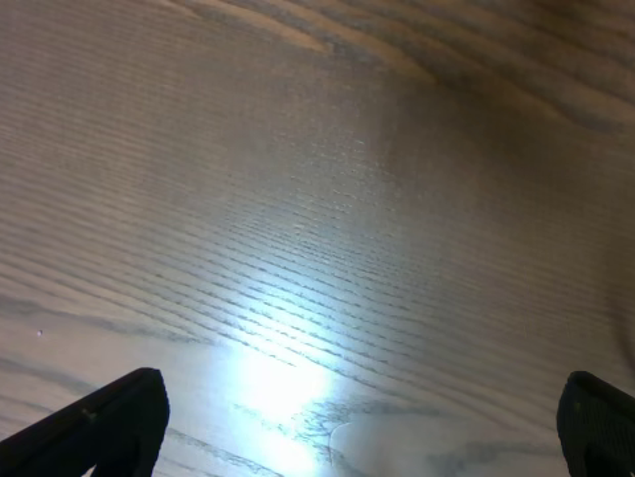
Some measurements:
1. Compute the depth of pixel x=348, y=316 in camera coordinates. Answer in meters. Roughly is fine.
It's 0.25 m away.
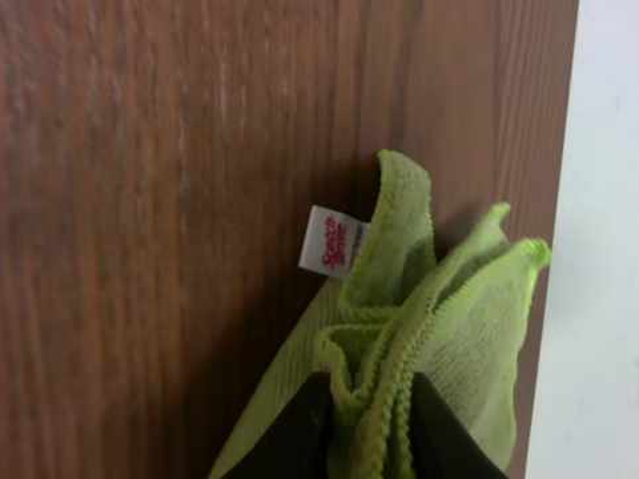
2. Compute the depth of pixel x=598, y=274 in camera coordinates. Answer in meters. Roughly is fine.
It's 0.25 m away.
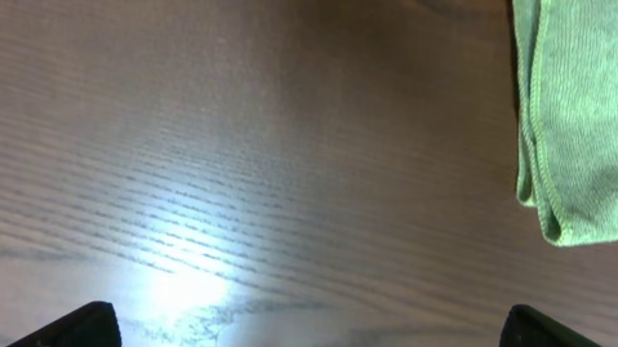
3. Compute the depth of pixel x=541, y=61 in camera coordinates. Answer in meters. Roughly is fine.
It's 0.24 m away.
